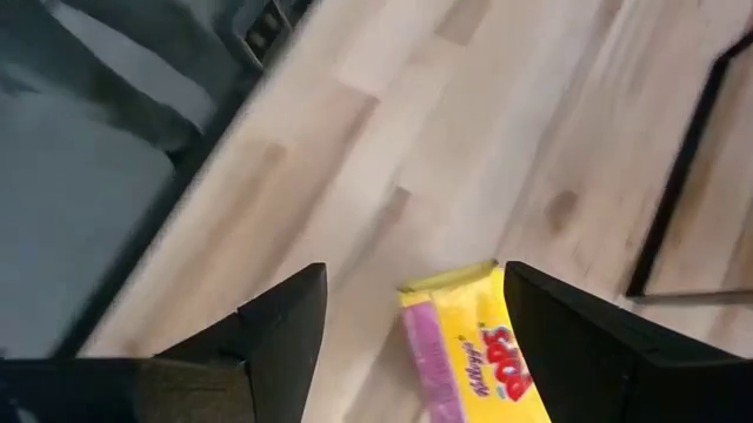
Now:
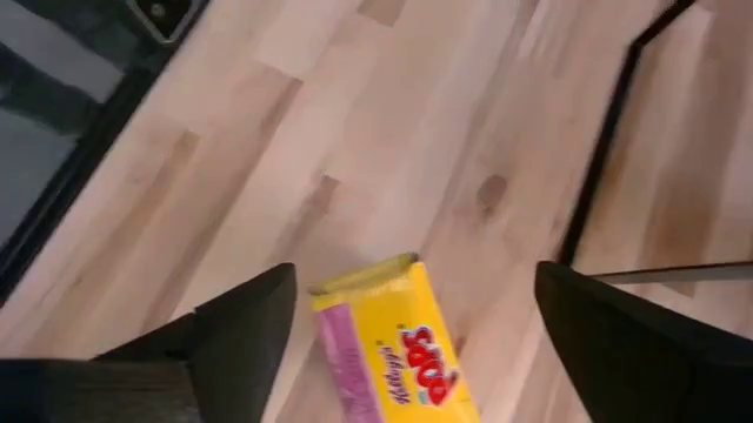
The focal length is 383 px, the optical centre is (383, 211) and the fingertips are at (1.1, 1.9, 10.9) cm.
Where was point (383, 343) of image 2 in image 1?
[465, 338]
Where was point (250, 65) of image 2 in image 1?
[332, 84]
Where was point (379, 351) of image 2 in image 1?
[461, 346]
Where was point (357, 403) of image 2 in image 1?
[439, 392]
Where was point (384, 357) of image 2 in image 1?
[466, 352]
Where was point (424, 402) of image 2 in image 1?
[502, 396]
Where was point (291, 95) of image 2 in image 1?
[368, 112]
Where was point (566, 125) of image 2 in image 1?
[642, 142]
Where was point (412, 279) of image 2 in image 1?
[492, 282]
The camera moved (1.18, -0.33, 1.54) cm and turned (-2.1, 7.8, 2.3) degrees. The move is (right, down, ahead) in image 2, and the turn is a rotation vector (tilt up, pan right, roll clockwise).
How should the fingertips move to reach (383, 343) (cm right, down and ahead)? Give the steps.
Match in image 1: (465, 338)
Lens distortion: small
Corrected for the turn = (465, 338) rotated by (2.1, -7.8, -2.3) degrees = (416, 318)
Parallax in x = 416 - 383 = 33 px
Pixels from centre = 416 - 383 = 33 px
Depth = (focal length * move right - pixels from centre * move ahead) / parallax = (383 * 1.18 - 33 * 1.54) / 33 = (451.94 - 50.82) / 33 = 401.12 / 33 = 12.2 cm
Right of the camera = (x - centre x) * depth / focal length = (383 - 383) * 12.2 / 383 = 0.0 cm
Down from the camera = (y - centre y) * depth / focal length = (343 - 211) * 12.2 / 383 = 4.2 cm
From the fingertips = (right, down, depth) - fingertips = (0.0, 4.2, 12.2) - (1.1, 1.9, 10.9) = (-1.1, 2.3, 1.3) cm
Between the fingers? no
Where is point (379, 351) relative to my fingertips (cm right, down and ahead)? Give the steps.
Match in image 1: (461, 346)
Lens distortion: small
Corrected for the turn = (461, 346) rotated by (2.1, -7.8, -2.3) degrees = (412, 326)
Parallax in x = 412 - 379 = 33 px
Pixels from centre = 412 - 383 = 29 px
Depth = (focal length * move right - pixels from centre * move ahead) / parallax = (383 * 1.18 - 29 * 1.54) / 33 = (451.94 - 44.66) / 33 = 407.28 / 33 = 12.3 cm
Right of the camera = (x - centre x) * depth / focal length = (379 - 383) * 12.3 / 383 = -0.1 cm
Down from the camera = (y - centre y) * depth / focal length = (351 - 211) * 12.3 / 383 = 4.5 cm
From the fingertips = (right, down, depth) - fingertips = (-0.1, 4.5, 12.3) - (1.1, 1.9, 10.9) = (-1.2, 2.6, 1.4) cm
Between the fingers? no
